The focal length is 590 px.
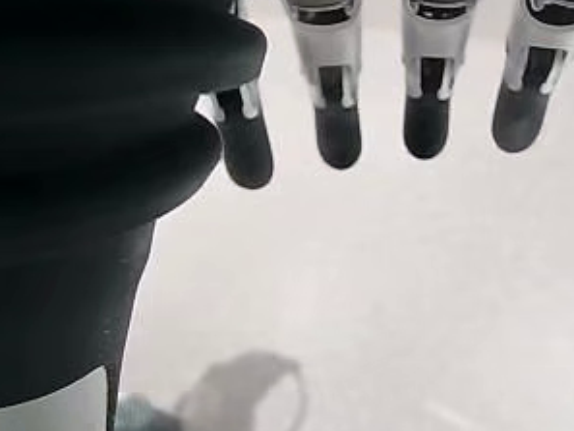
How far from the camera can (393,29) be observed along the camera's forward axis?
2.222 ft

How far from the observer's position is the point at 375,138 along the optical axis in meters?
0.66

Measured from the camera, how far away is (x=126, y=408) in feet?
2.40

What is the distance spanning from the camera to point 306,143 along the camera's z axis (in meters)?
0.70
